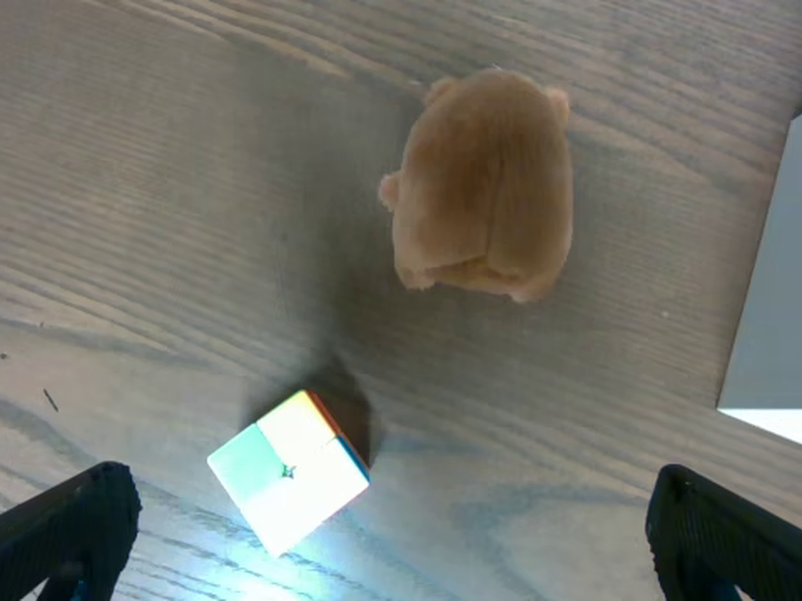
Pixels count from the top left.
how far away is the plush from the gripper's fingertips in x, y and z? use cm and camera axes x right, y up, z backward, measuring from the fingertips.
(3.8, 7.8, -13.2)
